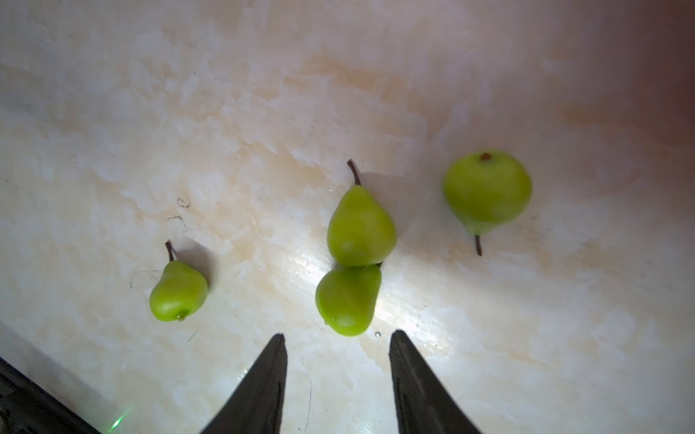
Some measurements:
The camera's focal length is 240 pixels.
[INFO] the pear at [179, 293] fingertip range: 10.3 centimeters
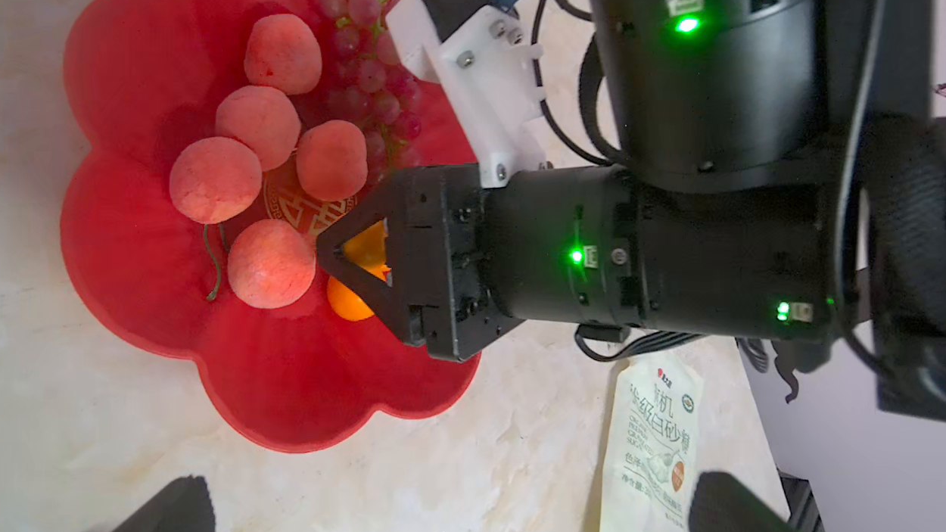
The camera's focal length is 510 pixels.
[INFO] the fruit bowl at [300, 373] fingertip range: 17.5 centimeters
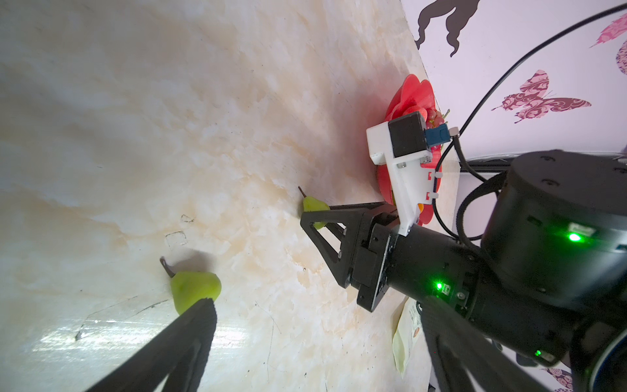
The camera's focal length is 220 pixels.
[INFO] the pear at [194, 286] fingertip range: 10.4 centimeters
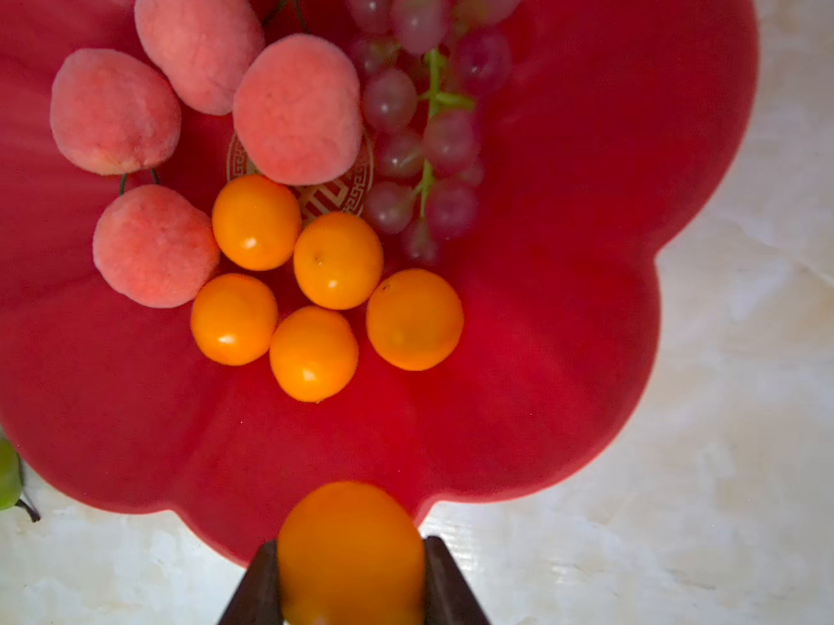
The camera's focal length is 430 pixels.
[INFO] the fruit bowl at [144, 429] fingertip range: 10.1 centimeters
